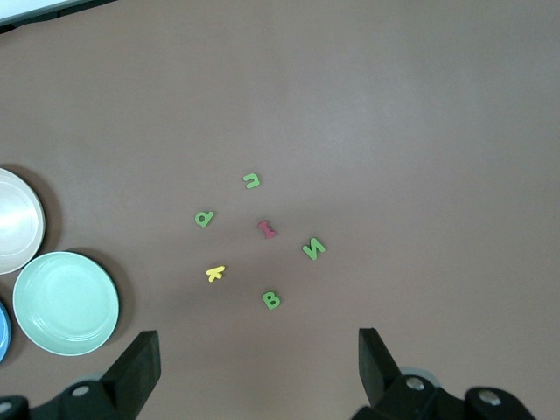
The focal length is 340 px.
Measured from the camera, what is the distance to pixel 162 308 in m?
0.633

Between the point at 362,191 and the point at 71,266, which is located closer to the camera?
the point at 362,191

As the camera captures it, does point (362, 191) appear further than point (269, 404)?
No

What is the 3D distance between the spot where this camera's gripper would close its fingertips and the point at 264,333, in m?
0.495

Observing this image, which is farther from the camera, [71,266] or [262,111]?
[71,266]

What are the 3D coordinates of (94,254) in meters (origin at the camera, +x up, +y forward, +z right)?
(-0.080, 0.628, -0.350)

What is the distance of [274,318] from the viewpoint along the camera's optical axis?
2.048 ft

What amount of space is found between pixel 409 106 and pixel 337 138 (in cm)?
13.2

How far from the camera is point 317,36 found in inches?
22.16

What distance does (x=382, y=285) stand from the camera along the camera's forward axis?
0.606 m

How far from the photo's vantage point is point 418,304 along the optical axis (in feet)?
1.991

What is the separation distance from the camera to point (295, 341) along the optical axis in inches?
24.70

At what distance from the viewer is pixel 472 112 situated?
56.4 cm

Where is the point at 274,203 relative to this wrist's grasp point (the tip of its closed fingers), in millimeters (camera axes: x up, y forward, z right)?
(74, 436, -2)

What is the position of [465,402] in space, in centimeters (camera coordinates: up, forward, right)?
(-5.6, 9.8, 5.4)

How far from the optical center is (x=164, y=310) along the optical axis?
63.3 centimetres

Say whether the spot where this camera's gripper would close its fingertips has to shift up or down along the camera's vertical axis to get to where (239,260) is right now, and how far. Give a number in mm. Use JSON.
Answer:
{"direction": "down", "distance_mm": 29}

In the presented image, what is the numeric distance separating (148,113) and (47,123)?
0.618 ft

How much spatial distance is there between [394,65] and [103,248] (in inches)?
24.01

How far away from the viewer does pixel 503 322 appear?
0.602 meters

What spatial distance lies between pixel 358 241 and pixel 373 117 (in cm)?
21.4

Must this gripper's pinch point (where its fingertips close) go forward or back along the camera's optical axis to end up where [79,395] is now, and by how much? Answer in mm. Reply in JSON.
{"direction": "back", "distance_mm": 63}

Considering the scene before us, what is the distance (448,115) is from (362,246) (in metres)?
0.265

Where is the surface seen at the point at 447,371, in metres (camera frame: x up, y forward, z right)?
(-0.295, 0.618, 0.305)

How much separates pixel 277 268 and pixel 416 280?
24.8 centimetres
